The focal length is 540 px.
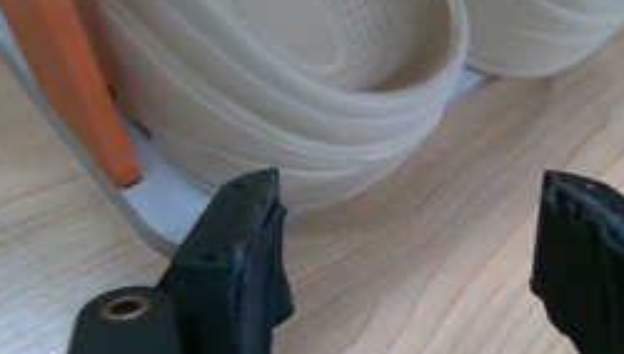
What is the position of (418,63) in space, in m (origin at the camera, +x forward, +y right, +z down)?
(0.148, 0.029, -0.031)

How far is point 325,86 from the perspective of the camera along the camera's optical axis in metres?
0.120

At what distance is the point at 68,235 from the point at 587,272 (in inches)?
5.12

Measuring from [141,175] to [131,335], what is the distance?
91mm

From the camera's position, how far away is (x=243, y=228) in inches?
3.27

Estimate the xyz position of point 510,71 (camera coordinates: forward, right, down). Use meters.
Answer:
(0.204, 0.076, -0.041)

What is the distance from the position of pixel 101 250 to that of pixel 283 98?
71mm

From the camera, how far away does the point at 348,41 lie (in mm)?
159

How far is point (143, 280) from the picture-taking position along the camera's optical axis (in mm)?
151

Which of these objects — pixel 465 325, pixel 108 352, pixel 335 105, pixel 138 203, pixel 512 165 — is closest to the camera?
pixel 108 352

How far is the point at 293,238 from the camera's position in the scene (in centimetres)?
17.0

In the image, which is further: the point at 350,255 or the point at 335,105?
the point at 350,255

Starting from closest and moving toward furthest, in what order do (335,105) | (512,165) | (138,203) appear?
(335,105) < (138,203) < (512,165)

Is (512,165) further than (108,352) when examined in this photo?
Yes

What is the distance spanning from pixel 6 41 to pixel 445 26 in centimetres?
12.3

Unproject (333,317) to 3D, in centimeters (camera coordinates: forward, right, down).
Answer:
(16.0, 0.7, 4.2)

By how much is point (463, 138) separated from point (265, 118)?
4.31 inches

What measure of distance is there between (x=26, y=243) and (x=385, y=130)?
9.9 centimetres

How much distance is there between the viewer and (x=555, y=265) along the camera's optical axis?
9.2cm

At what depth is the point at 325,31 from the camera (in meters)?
0.159

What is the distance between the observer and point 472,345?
0.551 ft

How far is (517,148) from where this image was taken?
0.216m

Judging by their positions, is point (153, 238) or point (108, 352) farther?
point (153, 238)
